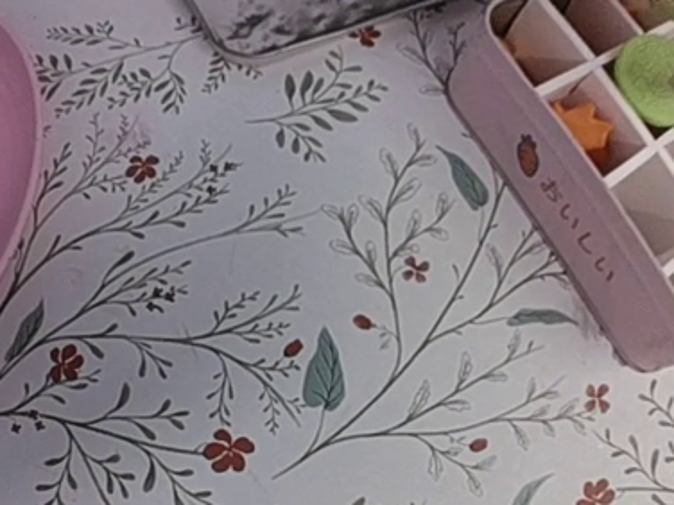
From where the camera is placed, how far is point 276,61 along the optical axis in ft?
0.927

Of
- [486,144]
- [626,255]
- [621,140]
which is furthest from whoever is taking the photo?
[486,144]

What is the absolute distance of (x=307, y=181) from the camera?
0.875 ft

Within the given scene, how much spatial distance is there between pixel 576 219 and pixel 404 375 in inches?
3.89

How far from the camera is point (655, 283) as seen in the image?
21.8cm

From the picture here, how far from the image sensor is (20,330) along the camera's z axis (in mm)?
231

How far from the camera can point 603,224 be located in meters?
0.232

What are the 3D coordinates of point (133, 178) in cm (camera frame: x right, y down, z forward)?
(-8.9, -3.3, 25.7)

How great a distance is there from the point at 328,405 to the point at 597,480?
12.7 centimetres

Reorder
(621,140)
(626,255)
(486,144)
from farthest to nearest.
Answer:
1. (486,144)
2. (621,140)
3. (626,255)

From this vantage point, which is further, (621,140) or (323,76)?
(323,76)

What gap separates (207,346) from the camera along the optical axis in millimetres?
241

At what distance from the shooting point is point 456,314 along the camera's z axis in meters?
0.258

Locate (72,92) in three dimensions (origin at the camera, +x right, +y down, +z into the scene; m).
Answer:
(-0.125, -0.076, 0.265)

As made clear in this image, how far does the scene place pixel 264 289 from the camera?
250 millimetres

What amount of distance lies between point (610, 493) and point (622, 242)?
116 millimetres

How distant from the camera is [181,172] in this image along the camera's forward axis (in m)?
0.260

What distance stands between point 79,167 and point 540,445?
0.777 feet

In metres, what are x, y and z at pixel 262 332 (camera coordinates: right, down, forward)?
(-0.030, 0.032, 0.245)

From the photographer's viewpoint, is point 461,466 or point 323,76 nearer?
point 461,466

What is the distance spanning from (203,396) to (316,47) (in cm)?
17.1

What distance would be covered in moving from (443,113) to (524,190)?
54 millimetres
